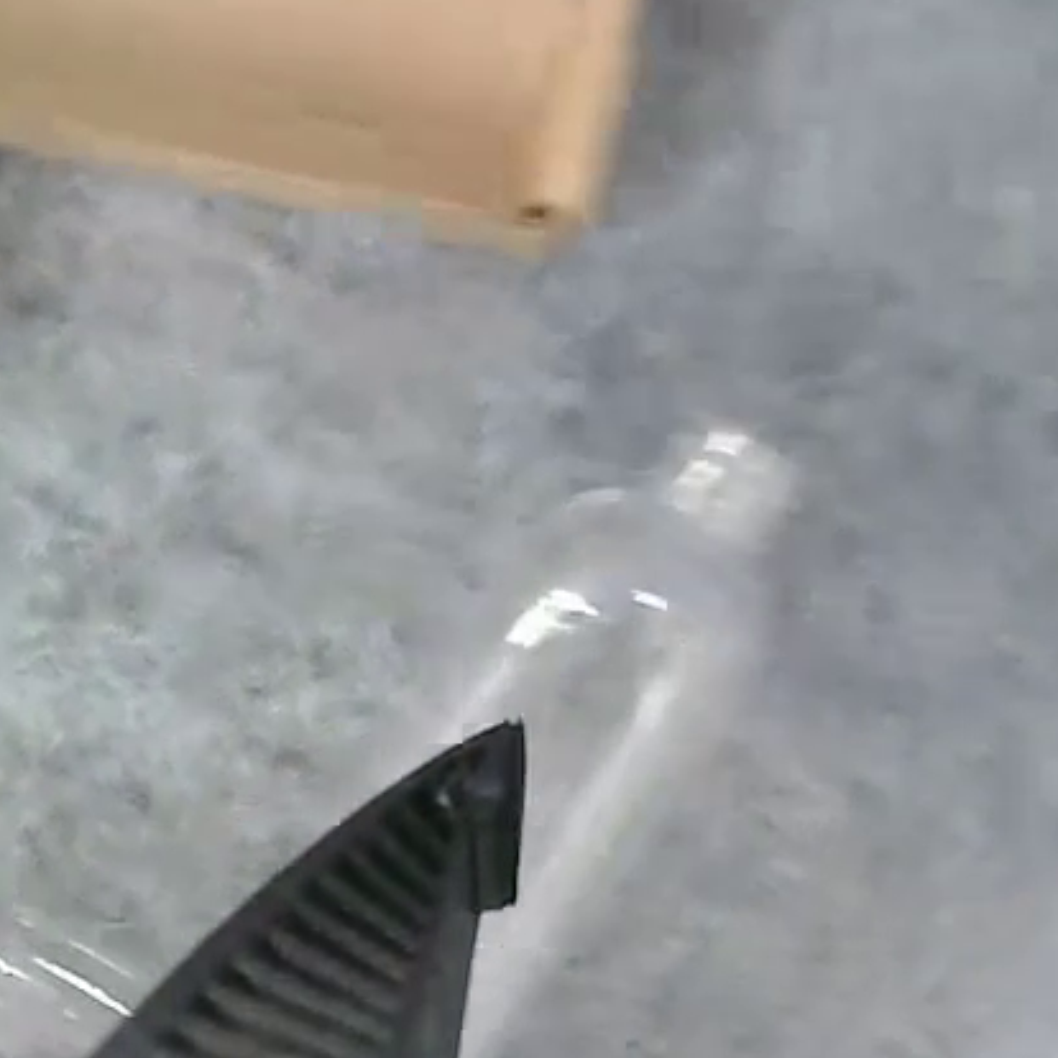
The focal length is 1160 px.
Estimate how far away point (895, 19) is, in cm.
17.6
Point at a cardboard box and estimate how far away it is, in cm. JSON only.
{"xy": [458, 93], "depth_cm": 17.1}
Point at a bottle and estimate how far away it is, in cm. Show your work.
Location: (622, 645)
Edge pixels: (457, 682), (652, 799)
Apparent span = sqrt((652 - 457)^2 + (799 - 682)^2) = 227 px
Actual span: about 3.9 cm
Depth = focal length * actual span / apparent span = 1160 * 3.9 / 227 = 19.9 cm
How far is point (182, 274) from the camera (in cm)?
17.3
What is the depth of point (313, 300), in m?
0.175
